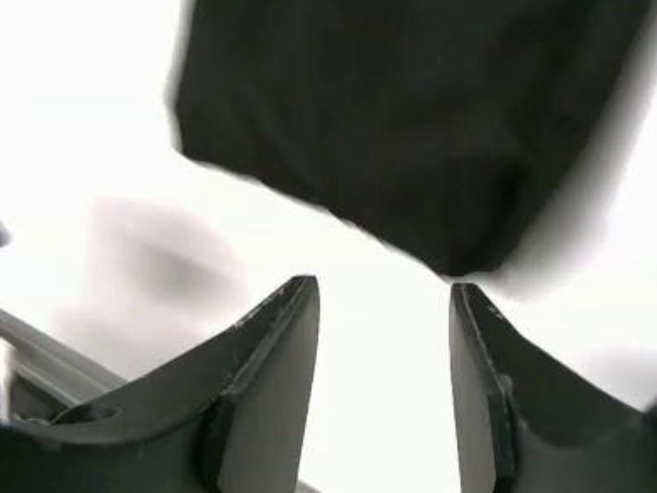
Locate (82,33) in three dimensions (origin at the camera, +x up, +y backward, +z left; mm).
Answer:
(162, -517, 185)

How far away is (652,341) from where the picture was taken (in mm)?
259

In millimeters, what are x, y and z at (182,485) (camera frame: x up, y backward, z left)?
(-23, -67, 14)

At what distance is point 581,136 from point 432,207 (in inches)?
2.88

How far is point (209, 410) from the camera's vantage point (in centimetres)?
8.0

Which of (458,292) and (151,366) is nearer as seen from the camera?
(458,292)

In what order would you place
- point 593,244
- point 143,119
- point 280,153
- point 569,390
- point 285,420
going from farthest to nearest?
point 143,119
point 280,153
point 593,244
point 285,420
point 569,390

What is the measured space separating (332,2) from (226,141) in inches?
4.18

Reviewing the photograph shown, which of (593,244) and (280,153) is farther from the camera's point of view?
(280,153)

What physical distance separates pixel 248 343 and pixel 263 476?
20 millimetres

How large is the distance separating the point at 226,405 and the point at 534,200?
0.223m

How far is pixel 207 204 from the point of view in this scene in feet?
1.438

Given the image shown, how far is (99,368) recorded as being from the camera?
1.819 ft

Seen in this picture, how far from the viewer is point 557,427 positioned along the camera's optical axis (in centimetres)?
6.9

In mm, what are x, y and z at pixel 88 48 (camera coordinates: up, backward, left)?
(149, -512, 178)

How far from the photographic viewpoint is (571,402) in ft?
0.258

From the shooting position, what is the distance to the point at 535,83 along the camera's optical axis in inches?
10.49

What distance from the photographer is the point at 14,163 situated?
0.608 metres

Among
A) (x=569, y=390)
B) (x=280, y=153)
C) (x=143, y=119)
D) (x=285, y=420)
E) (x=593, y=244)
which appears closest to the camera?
(x=569, y=390)

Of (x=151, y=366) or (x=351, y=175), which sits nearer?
(x=351, y=175)

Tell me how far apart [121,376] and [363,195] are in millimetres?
301

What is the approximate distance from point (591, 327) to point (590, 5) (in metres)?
0.134

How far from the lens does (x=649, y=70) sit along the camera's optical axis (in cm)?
24.6
